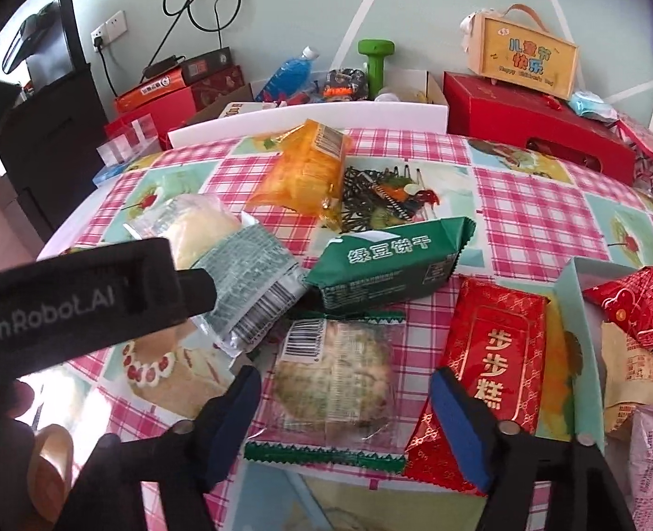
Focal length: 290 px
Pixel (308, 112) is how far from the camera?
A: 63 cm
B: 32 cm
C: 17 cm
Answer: B
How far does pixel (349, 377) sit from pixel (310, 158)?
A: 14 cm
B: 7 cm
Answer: A
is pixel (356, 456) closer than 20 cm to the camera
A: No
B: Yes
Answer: B
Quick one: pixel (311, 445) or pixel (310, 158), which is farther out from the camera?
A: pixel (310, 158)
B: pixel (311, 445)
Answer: A
